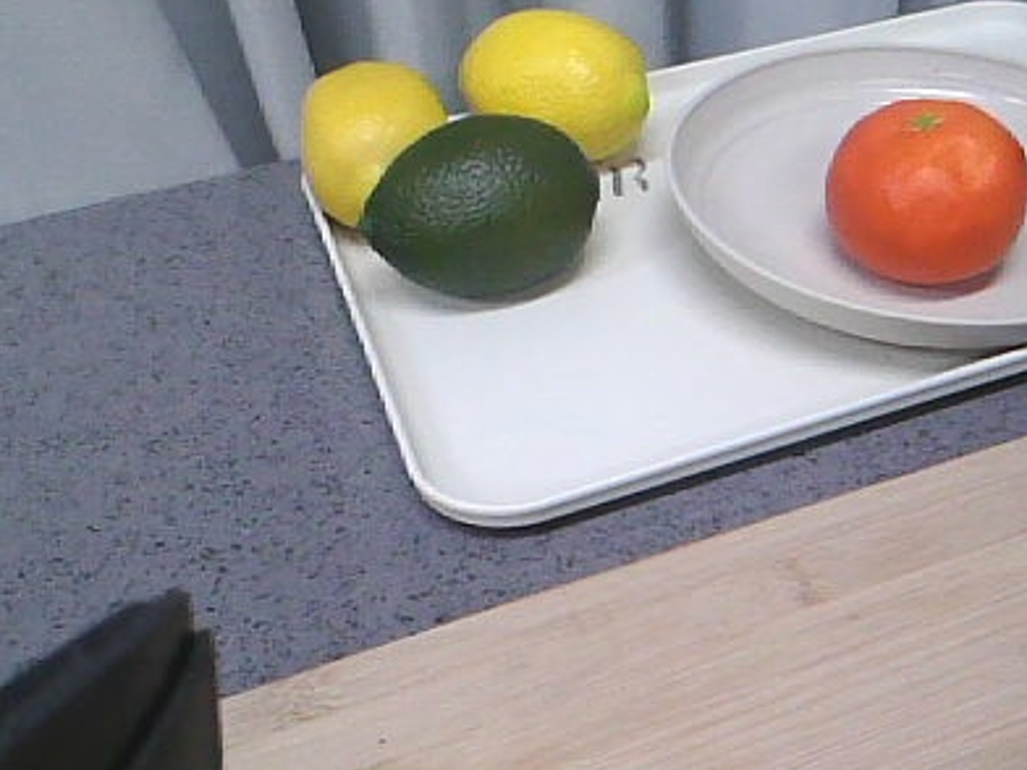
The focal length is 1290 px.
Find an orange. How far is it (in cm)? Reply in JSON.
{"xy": [926, 184], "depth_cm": 43.1}
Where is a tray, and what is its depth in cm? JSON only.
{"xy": [606, 388], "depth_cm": 43.7}
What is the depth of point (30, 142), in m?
0.538
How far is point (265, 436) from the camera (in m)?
0.431
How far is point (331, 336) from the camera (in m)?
0.475
